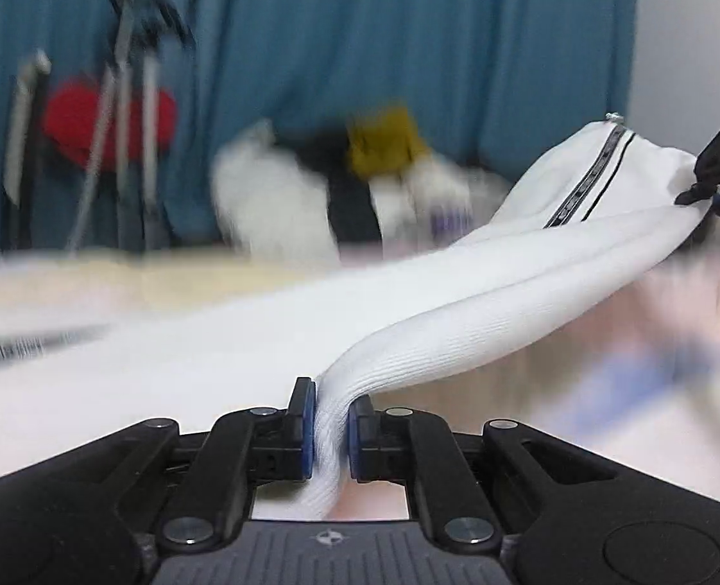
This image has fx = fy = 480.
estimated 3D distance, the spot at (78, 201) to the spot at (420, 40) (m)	1.25
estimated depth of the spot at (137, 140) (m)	1.25
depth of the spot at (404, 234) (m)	1.11
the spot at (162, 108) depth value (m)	1.30
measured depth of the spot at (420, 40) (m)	1.47
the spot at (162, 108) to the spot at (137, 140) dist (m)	0.14
